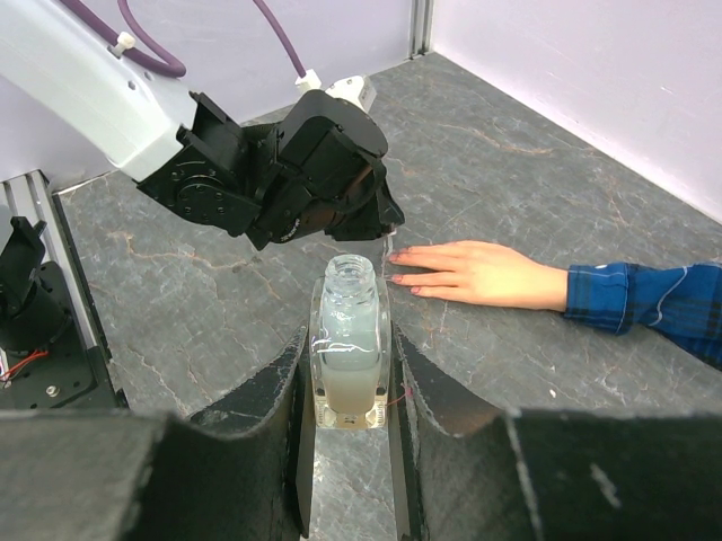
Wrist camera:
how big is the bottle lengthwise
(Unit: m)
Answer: 0.050 m
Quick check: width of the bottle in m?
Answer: 0.021 m
